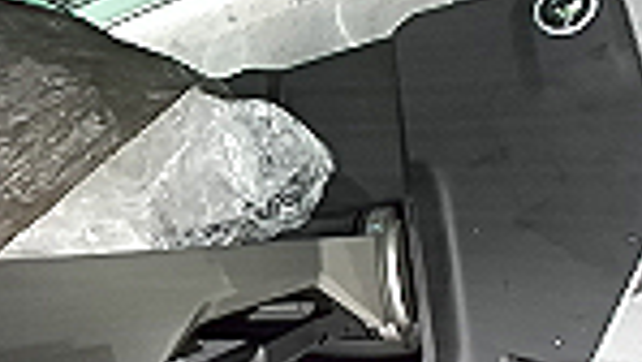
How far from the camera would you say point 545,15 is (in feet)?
1.239

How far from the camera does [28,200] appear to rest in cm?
26.0

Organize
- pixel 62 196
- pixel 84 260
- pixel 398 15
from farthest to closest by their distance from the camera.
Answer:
pixel 398 15
pixel 62 196
pixel 84 260

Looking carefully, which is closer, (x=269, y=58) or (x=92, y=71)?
(x=92, y=71)

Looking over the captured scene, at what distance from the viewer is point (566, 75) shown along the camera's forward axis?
1.213 ft

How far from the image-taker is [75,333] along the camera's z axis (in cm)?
12.2

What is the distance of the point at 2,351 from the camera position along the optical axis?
0.347 feet

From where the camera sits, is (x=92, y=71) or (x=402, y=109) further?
(x=402, y=109)

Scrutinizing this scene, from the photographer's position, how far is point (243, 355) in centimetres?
11.5

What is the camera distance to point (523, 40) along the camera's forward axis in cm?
39.1

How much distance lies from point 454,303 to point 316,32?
600mm

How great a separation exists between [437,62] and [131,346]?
1.292ft

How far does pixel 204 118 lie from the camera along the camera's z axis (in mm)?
297

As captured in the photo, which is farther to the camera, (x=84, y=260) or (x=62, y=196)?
(x=62, y=196)

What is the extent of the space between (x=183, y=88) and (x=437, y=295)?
0.955 ft

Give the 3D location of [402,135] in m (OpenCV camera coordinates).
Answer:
(0.092, -0.051, 0.437)

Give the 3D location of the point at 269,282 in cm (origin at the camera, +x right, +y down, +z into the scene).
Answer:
(-2.7, 5.3, 20.5)

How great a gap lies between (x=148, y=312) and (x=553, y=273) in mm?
342

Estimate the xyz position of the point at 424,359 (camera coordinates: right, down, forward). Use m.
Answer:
(0.094, 0.163, 0.349)

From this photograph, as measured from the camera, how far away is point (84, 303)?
0.125 metres

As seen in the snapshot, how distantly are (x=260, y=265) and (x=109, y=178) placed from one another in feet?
0.466

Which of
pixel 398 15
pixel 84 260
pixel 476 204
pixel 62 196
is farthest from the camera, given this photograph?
pixel 398 15
